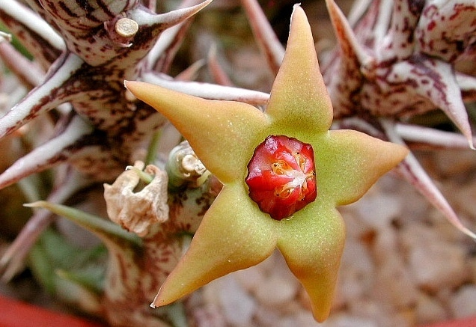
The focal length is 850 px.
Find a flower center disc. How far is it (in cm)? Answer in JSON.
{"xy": [282, 176], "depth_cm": 8.3}
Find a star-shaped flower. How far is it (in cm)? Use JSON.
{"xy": [274, 170], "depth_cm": 8.2}
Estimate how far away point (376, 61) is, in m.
0.11
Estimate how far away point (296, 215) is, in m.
0.09
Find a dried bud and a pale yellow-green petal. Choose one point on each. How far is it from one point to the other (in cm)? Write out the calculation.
Dried bud: at (138, 201), depth ≈ 8.7 cm
Pale yellow-green petal: at (209, 127), depth ≈ 7.9 cm
Gap in the image plane ≈ 1.0 cm
Depth gap = 8.7 - 7.9 = 0.8 cm
Total distance = √(gap in the image plane² + depth gap²) = √(1.0² + 0.8²) = 1.3 cm
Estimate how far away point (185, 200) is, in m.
0.09
